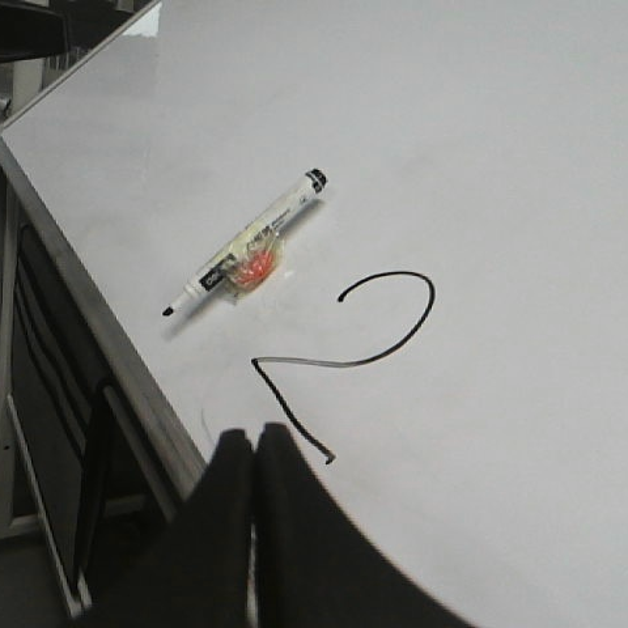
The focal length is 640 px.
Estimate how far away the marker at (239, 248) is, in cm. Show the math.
True size: about 13.9 cm
Edges: (164, 316), (323, 174)
Apparent size = sqrt((323 - 164)^2 + (316 - 174)^2) = 213 px
Distance = focal length * true size / apparent size = 640 * 13.9 / 213 = 41.8 cm
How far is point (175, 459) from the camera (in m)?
0.340
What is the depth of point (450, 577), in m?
0.257
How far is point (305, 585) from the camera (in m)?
0.067
